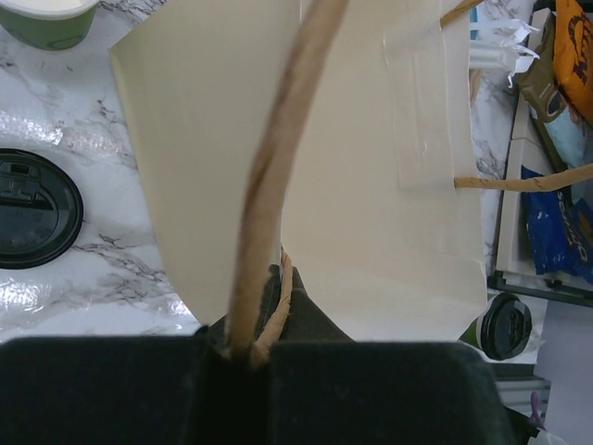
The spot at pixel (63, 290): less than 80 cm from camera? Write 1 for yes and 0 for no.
1
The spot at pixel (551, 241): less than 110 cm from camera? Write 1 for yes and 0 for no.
1
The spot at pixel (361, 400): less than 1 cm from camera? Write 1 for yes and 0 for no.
0
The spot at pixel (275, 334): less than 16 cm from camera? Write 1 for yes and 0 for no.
1
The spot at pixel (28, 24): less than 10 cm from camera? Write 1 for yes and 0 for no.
0
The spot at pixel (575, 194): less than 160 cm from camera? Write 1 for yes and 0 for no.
1
